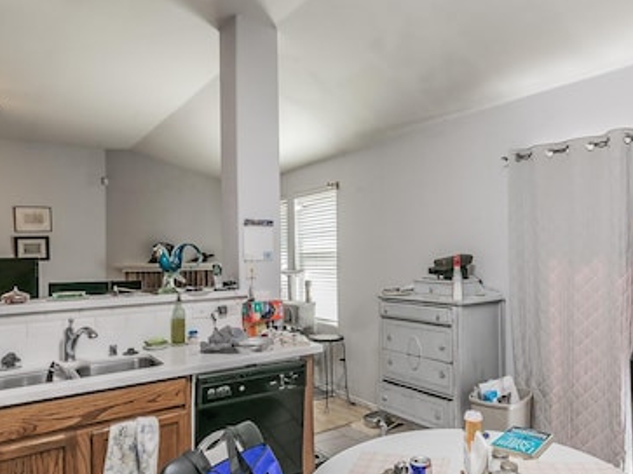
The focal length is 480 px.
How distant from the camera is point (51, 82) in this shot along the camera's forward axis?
406 cm

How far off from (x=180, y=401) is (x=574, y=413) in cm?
227

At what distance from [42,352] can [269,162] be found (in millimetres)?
1599

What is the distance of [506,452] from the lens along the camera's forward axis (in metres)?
1.62

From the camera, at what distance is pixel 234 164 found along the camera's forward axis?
10.1 ft

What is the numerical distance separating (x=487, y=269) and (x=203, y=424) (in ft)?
7.17

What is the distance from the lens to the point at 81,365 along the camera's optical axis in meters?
2.63

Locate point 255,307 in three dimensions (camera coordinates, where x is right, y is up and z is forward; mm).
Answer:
(-345, -424, 2940)

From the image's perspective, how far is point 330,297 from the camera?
5.35 meters

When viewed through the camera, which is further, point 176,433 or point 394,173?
point 394,173

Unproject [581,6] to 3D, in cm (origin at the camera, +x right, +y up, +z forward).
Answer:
(131, 114, 226)

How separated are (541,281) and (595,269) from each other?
0.37 meters

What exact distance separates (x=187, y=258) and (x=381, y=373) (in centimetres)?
301

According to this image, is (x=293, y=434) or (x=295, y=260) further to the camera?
(x=295, y=260)

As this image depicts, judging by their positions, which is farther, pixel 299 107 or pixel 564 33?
pixel 299 107

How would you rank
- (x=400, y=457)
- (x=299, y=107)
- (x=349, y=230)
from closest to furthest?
(x=400, y=457), (x=299, y=107), (x=349, y=230)

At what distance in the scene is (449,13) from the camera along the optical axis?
2580mm

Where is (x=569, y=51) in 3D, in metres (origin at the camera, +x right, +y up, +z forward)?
(1.45, 1.06, 2.62)

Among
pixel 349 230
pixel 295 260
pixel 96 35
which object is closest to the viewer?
pixel 96 35

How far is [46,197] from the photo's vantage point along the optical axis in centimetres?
588

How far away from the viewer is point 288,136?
488 centimetres

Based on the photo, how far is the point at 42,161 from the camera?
19.3 ft

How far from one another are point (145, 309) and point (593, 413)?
2.69 m
